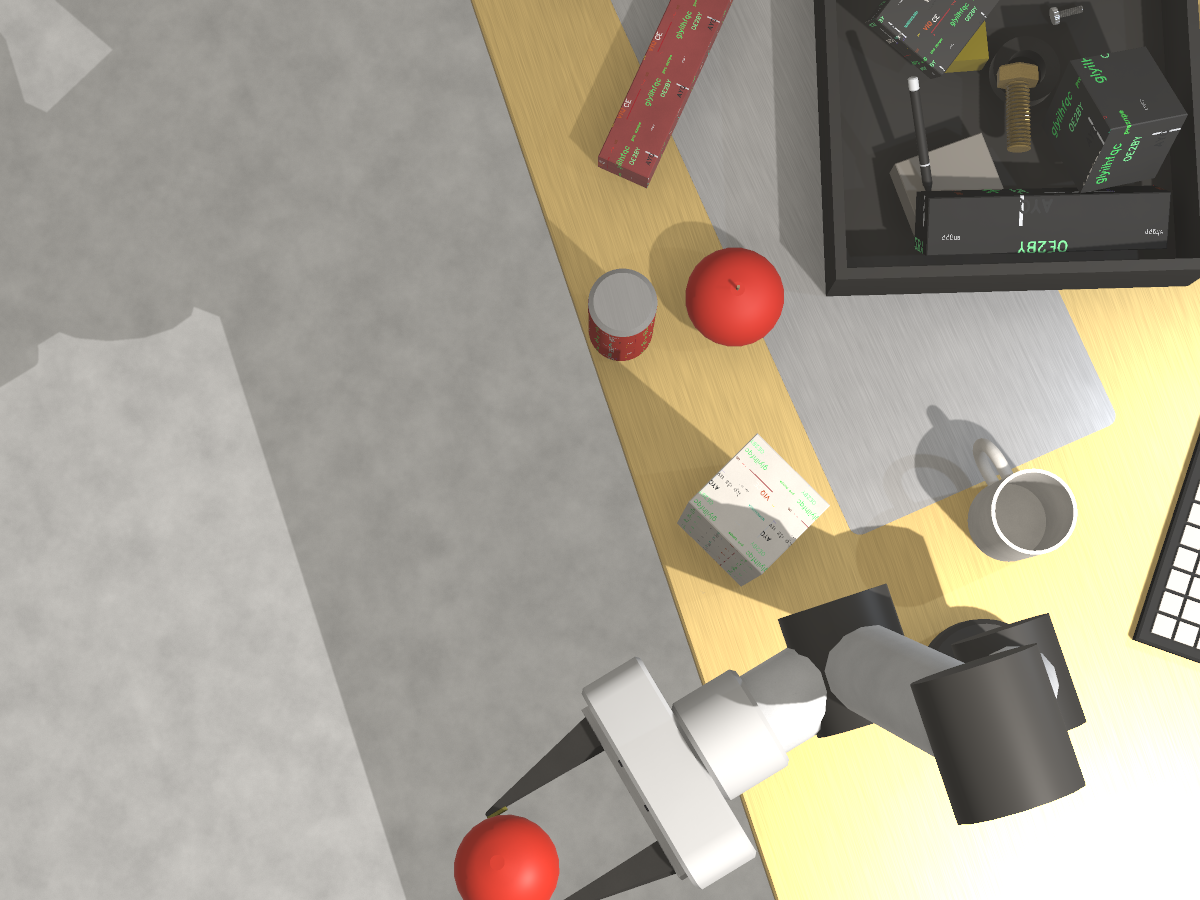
Question: the spot at pixel x=95, y=685 vs the bolt @ x=1017, y=102, which is further away
Answer: The spot at pixel x=95, y=685.

Question: What's the range from the camera to the box @ x=1041, y=220? [meters] A rough figure will do.
Answer: 1.7 m.

Question: What depth would a depth sensor at the camera report for the mug @ x=1019, y=509? [meters] A rough figure will do.
Answer: 1.7 m.

Question: Distance, the box @ x=1041, y=220 to the bolt @ x=1017, y=102? [meters] A rough figure will do.
Answer: 0.1 m.

Question: Straight-line distance, the spot at pixel x=850, y=74 to the spot at pixel x=1066, y=806? [meters] A rough figure will do.
Answer: 0.6 m.

